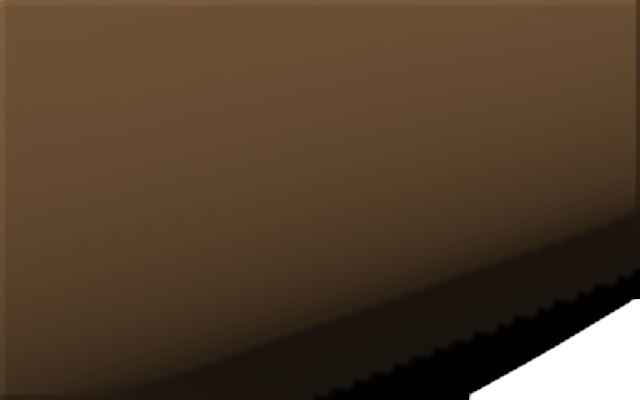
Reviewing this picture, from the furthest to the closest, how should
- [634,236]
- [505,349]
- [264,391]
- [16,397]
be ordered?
[505,349] > [634,236] > [264,391] > [16,397]

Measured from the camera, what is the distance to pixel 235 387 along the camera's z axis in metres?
0.13

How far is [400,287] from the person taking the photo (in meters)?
0.12

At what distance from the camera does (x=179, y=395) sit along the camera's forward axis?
11.8 centimetres

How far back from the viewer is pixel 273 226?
0.08 meters

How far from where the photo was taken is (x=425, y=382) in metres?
0.22

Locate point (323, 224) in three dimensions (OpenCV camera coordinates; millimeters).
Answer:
(1, 6, 85)

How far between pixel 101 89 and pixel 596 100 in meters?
0.11

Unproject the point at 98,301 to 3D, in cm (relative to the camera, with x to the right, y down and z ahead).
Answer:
(-4.6, 2.1, 7.6)

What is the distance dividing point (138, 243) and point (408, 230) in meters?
0.07

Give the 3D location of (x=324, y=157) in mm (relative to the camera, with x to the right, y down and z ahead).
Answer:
(1, -8, 71)

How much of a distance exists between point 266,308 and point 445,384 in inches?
7.76

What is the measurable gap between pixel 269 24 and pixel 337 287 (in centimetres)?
7.6

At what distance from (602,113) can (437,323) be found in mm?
101

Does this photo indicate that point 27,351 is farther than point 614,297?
No

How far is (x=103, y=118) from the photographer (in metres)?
0.05

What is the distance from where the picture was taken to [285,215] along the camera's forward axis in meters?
0.08

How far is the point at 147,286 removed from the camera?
0.256 feet

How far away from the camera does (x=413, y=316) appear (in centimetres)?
14.2

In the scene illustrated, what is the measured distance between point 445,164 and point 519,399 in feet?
0.23

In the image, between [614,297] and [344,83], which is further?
[614,297]

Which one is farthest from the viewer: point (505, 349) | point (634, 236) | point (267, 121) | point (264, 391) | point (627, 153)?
point (505, 349)

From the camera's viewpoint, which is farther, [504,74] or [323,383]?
[323,383]
